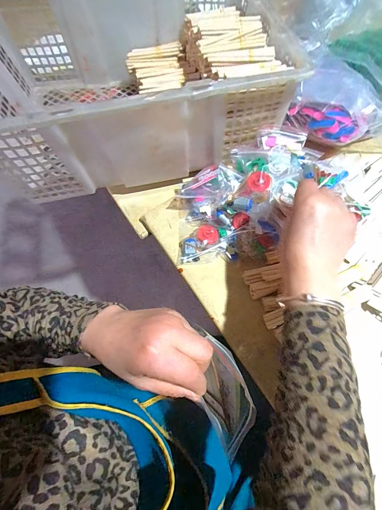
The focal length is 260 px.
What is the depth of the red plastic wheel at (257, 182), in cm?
37.7
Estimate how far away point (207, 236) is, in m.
0.406
